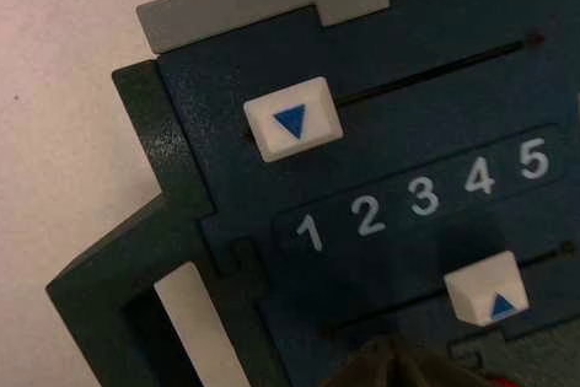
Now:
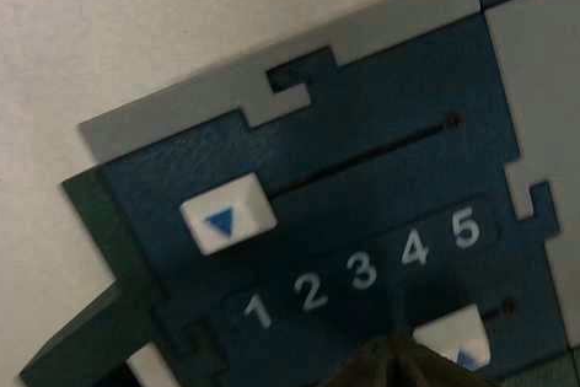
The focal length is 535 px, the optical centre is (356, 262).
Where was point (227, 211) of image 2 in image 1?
[298, 112]
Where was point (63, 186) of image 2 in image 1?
[112, 79]
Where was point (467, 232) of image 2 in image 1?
[535, 164]
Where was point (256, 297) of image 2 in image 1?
[309, 218]
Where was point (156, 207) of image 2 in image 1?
[215, 105]
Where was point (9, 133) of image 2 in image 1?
[34, 47]
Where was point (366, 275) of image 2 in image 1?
[427, 202]
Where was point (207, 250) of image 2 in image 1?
[270, 155]
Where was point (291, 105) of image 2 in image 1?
[369, 5]
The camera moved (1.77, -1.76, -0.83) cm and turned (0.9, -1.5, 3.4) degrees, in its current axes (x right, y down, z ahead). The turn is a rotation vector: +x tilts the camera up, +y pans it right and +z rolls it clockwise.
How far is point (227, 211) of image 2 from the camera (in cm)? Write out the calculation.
Same point in image 1: (298, 112)
Lens distortion: small
Without the rotation = (298, 112) rotated by (-0.9, 1.5, -3.4) degrees = (304, 125)
Parallax in y = 125 - 211 = -86 px
Pixels from centre = 125 - 262 = -137 px
Depth = (focal length × move down - pixels from centre × move ahead) / parallax = (535 × (-1.76) - (-137) × (-0.83)) / (-86) = (-941.6 - 113.71) / (-86) = -1055.31 / (-86) = 12.3 cm
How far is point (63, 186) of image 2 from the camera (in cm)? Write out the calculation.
Same point in image 1: (112, 79)
Lens distortion: small
Without the rotation = (112, 79) rotated by (-0.9, 1.5, -3.4) degrees = (120, 105)
Parallax in y = 105 - 186 = -81 px
Pixels from centre = 105 - 262 = -157 px
Depth = (focal length × move down - pixels from centre × move ahead) / parallax = (535 × (-1.76) - (-157) × (-0.83)) / (-81) = (-941.6 - 130.31) / (-81) = -1071.91 / (-81) = 13.2 cm
